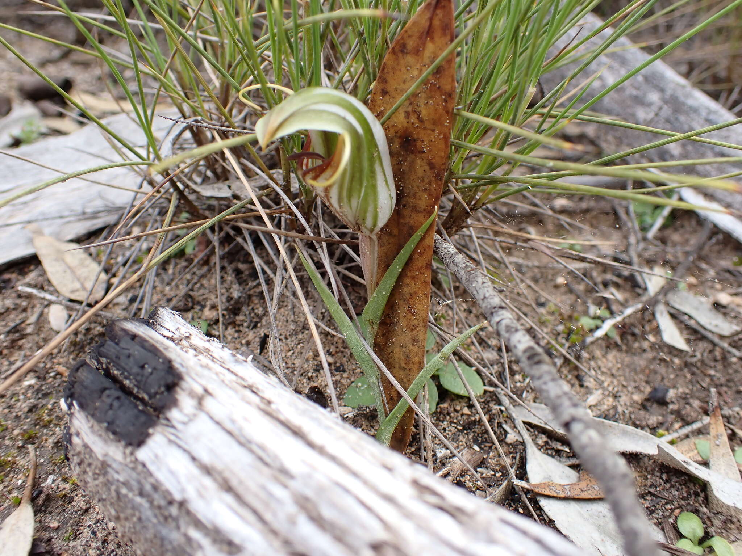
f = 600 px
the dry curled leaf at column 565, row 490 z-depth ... 0.140 metres
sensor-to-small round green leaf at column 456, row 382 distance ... 0.152 metres
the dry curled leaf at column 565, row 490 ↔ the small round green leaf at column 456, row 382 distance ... 0.035 metres
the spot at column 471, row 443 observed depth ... 0.148 metres
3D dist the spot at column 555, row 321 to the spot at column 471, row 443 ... 0.059 metres
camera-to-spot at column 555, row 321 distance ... 0.188 metres
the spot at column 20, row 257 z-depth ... 0.189 metres
